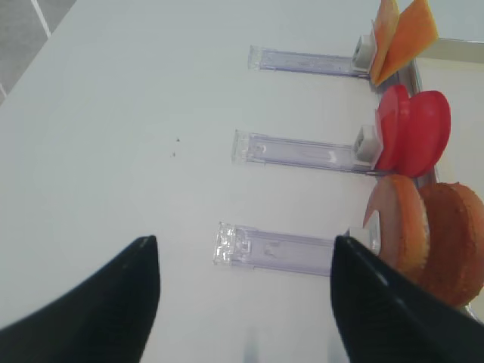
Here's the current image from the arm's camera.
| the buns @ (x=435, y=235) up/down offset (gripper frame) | 78 millimetres down |
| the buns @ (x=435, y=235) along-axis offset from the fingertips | 132 millimetres |
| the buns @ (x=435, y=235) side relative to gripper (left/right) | Right |
